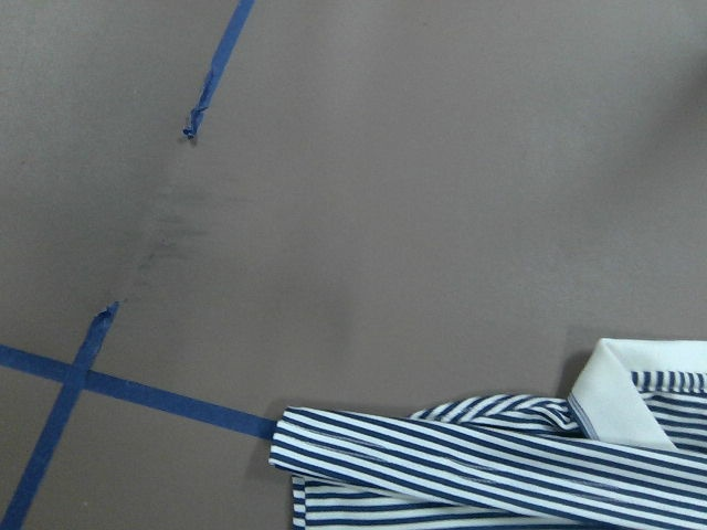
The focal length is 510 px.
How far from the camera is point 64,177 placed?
11.71 inches

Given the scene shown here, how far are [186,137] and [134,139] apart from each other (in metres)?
0.03

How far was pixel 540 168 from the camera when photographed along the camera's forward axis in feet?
1.08

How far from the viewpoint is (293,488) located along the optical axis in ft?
0.84

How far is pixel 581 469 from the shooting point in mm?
260

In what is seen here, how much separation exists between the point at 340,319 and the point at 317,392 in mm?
42

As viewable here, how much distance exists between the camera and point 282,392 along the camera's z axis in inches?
10.67

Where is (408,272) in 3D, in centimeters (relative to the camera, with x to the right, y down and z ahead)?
(3.1, 0.2, 29.9)

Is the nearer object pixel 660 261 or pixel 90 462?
pixel 90 462

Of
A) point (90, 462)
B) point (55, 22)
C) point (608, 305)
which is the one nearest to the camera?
point (90, 462)

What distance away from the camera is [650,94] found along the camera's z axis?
1.174 feet

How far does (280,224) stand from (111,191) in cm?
9.9

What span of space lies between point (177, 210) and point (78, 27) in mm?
148

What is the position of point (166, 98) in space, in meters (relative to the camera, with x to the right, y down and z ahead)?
(-0.117, -0.106, 0.320)

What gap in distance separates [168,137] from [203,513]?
21.2cm

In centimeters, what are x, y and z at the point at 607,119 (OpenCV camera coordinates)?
(17.1, -10.0, 34.7)

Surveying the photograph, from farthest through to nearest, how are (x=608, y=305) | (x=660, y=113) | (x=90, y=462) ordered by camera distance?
1. (x=660, y=113)
2. (x=608, y=305)
3. (x=90, y=462)

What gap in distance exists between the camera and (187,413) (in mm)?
263

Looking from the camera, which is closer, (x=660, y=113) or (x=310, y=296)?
(x=310, y=296)

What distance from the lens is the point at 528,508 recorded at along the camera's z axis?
252 millimetres

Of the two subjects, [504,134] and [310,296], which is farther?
[504,134]

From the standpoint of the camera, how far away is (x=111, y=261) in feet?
0.93

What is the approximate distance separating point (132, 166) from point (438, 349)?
208 millimetres
